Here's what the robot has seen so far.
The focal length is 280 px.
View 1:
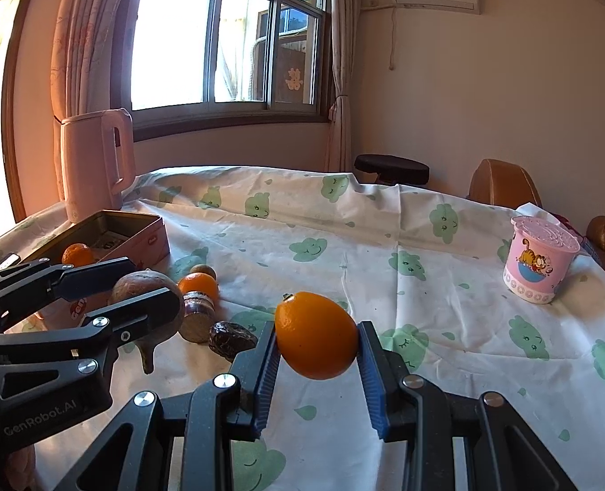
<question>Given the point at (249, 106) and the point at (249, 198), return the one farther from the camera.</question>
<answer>the point at (249, 106)</answer>
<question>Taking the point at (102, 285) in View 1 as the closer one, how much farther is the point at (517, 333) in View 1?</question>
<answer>around 6.7 cm</answer>
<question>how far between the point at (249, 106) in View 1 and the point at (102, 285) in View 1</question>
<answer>around 179.5 cm</answer>
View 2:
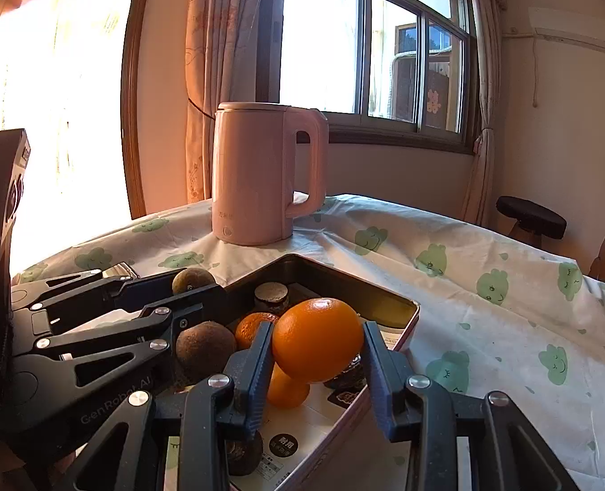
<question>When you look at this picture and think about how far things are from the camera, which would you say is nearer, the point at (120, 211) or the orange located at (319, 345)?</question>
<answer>the orange located at (319, 345)</answer>
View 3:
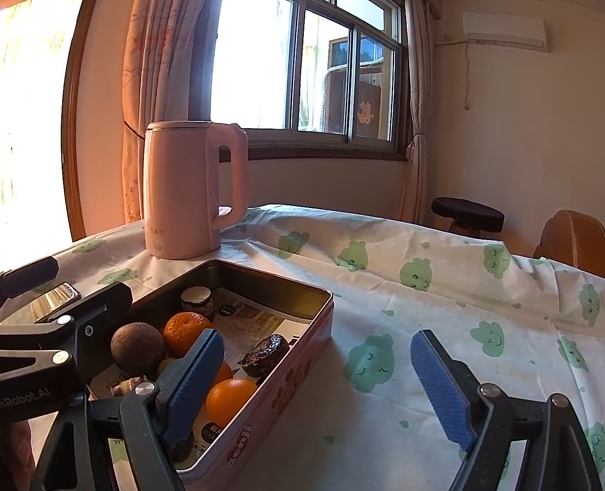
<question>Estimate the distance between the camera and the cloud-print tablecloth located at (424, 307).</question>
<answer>around 29.6 cm</answer>
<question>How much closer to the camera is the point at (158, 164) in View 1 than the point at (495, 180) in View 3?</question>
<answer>67.5 cm</answer>
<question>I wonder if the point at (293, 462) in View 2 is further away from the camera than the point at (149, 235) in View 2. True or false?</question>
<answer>false</answer>
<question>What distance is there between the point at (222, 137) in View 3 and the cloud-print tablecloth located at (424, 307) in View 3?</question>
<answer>around 35.9 cm</answer>
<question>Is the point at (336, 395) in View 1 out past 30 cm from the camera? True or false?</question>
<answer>false</answer>
